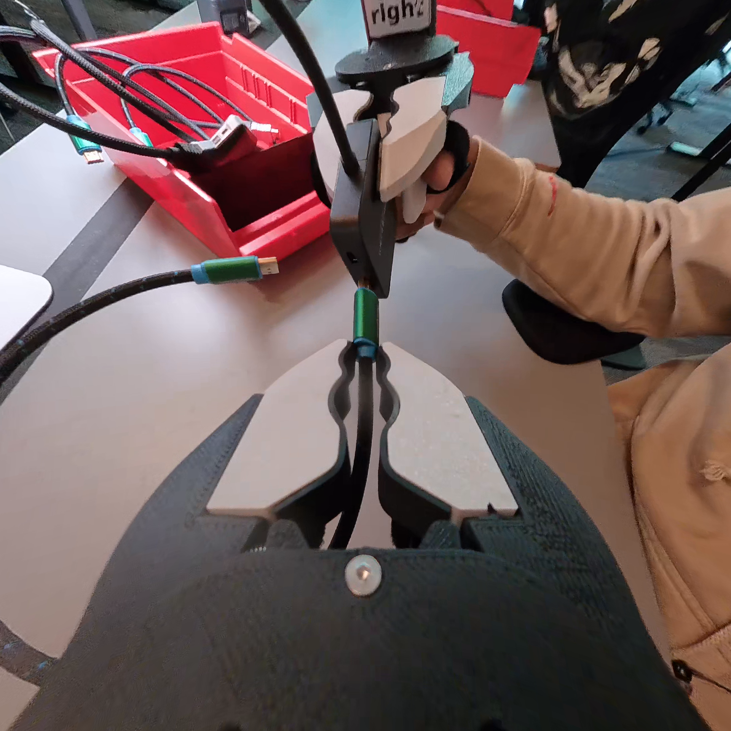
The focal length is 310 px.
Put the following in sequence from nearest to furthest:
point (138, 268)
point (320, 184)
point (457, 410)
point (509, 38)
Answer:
point (457, 410)
point (320, 184)
point (138, 268)
point (509, 38)

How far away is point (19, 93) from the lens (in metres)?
1.522

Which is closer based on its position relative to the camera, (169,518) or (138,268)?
(169,518)

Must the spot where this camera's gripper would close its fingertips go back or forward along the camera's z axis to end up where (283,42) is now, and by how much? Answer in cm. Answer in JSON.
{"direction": "forward", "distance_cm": 45.6}

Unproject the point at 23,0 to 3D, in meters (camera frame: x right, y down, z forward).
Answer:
(-2.181, -2.321, 1.953)

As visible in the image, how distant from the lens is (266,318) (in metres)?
0.324

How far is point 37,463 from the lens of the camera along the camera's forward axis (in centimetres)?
23.4

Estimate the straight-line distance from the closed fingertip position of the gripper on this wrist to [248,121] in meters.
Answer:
0.442

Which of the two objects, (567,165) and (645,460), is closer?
(645,460)

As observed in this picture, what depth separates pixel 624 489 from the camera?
294 millimetres

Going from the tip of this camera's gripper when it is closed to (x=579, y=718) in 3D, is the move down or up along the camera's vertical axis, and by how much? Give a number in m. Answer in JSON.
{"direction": "down", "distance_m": 0.052}

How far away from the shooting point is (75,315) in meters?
0.149

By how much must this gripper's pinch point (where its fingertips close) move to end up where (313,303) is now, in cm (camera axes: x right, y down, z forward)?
(-5.7, -6.0, 19.8)

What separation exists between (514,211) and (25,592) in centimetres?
46.4

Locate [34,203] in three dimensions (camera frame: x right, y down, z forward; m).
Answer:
(-0.374, -0.183, 0.347)

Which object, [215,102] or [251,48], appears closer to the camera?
[251,48]

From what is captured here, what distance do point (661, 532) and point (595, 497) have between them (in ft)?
0.161

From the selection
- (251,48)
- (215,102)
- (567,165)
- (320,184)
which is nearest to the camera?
(320,184)

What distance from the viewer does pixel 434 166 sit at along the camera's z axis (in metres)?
0.173

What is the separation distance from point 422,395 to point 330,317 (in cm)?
25.5

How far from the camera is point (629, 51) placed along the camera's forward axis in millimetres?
641

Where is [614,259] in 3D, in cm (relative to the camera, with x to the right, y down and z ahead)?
(25.1, -10.7, 31.0)

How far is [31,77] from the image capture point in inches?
60.52

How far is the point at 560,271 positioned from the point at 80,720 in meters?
0.390

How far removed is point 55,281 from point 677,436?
2.018 ft

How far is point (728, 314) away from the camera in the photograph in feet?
0.962

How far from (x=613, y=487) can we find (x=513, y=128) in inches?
24.94
